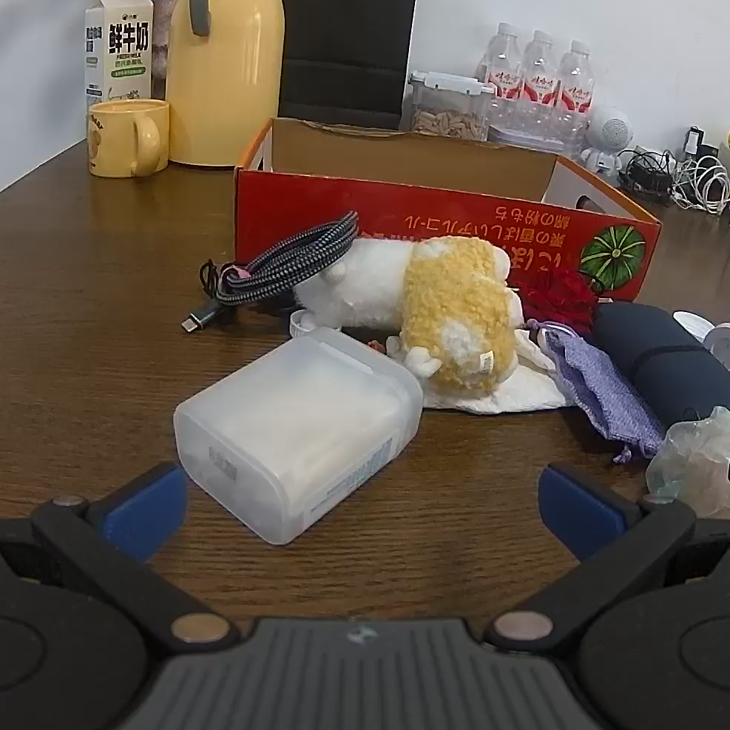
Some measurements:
Query: Of the left or right border of the picture, which does the yellow jug near (229, 18) sit nearer to?
Result: Left
Query: For someone behind the camera facing the same way, is the yellow jug near (229, 18) on their left-hand side?
Result: Yes
Query: Claim one says the yellow jug near (229, 18) is the smaller object; claim two says the frosted plastic container near (291, 432) is the smaller object. Which is right, claim two or claim one?
Result: Claim two
